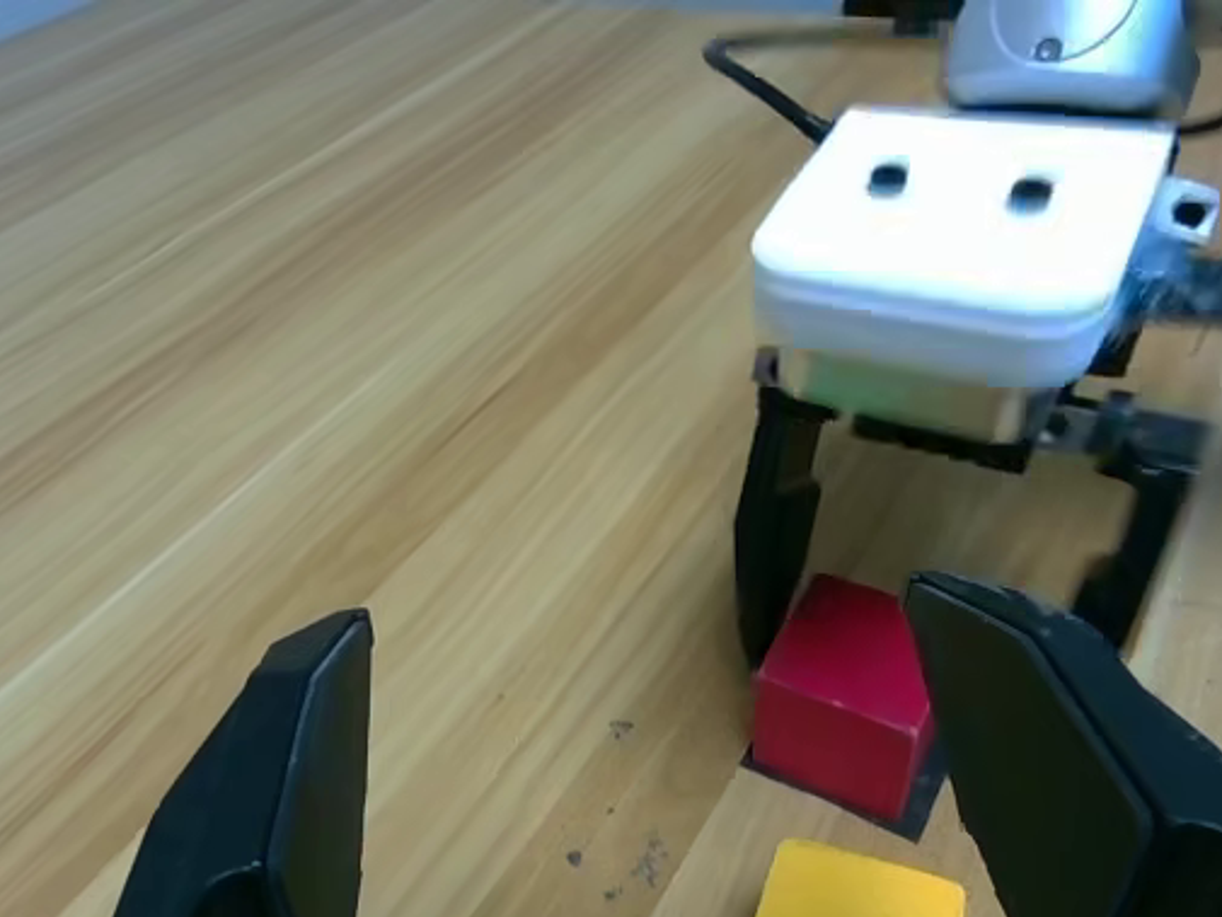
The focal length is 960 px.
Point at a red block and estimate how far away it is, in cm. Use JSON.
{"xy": [843, 707], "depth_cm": 23.2}
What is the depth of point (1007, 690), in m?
0.100
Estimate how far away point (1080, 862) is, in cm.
8.6
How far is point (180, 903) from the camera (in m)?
0.074
